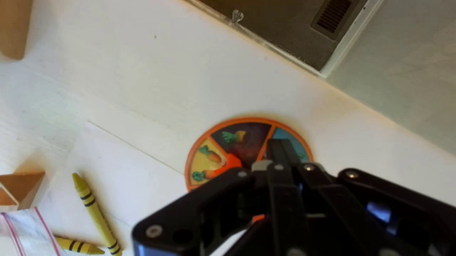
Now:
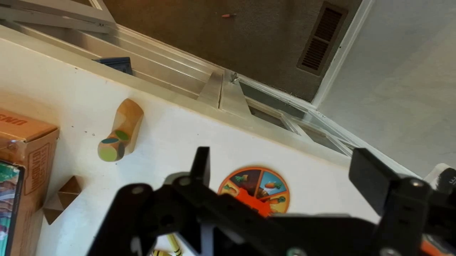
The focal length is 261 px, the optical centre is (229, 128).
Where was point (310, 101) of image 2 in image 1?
[320, 70]
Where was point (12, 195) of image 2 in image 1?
out of view
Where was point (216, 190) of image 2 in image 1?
[185, 152]
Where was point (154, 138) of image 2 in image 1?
[64, 34]
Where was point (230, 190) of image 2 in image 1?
[210, 155]
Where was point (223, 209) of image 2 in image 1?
on the gripper
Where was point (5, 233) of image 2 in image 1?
out of view
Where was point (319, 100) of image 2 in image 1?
[330, 68]
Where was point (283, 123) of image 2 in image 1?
hidden
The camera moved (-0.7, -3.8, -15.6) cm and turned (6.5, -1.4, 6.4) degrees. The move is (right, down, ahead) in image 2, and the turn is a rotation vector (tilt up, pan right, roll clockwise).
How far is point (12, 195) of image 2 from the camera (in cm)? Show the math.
In image 1: out of view, so can't triangulate
Depth: about 27.0 cm
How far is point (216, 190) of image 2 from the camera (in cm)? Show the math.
In image 1: (185, 152)
Lens distortion: small
Corrected for the turn = (185, 152) rotated by (-6.5, 1.4, -6.4) degrees = (195, 187)
Parallax in x = 195 - 216 = -21 px
Pixels from centre = 195 - 229 = -34 px
Depth = (focal length * move right - pixels from centre * move ahead) / parallax = (261 * (-0.7) - (-34) * (-15.6)) / (-21) = (-182.7 - 530.4) / (-21) = -713.1 / (-21) = 34.0 cm
